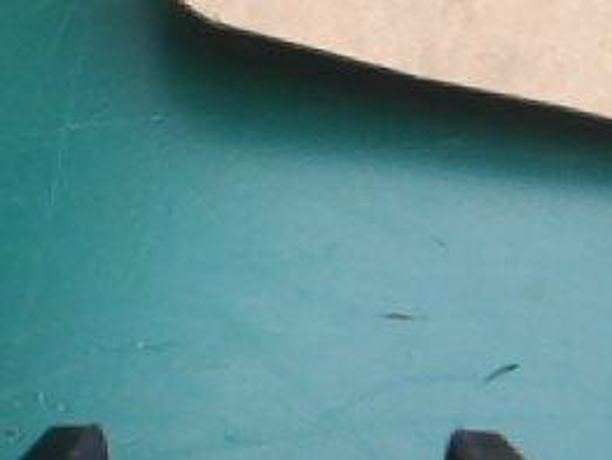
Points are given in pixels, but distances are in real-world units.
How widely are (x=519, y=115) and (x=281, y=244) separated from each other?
4.5 centimetres

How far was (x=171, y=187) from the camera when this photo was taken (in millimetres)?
179

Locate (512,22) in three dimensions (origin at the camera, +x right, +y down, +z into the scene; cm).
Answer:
(3.2, -3.2, 18.1)

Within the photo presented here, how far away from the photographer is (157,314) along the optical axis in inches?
6.73

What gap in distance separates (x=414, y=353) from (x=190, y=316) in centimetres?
3.4

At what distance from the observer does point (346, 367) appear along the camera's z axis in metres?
0.17

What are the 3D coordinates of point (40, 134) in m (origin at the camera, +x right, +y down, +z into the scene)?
(-0.042, -0.015, 0.181)

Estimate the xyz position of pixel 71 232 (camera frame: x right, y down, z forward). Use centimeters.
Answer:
(-3.6, 0.0, 17.5)

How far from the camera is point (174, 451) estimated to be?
0.536 feet

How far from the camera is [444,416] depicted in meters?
0.17

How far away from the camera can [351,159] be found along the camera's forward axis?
7.19 inches

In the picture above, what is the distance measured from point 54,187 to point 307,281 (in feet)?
0.14

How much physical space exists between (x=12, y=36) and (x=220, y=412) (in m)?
0.07

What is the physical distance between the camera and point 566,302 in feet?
0.57

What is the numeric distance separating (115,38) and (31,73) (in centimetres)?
1.5

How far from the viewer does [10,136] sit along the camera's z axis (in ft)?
0.59

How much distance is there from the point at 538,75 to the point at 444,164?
20mm

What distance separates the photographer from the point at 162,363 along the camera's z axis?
0.552ft
